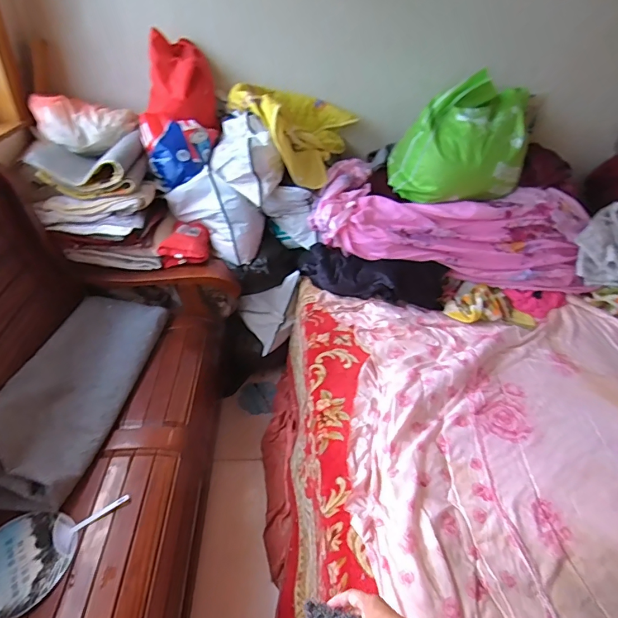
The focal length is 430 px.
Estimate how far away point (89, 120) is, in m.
1.379
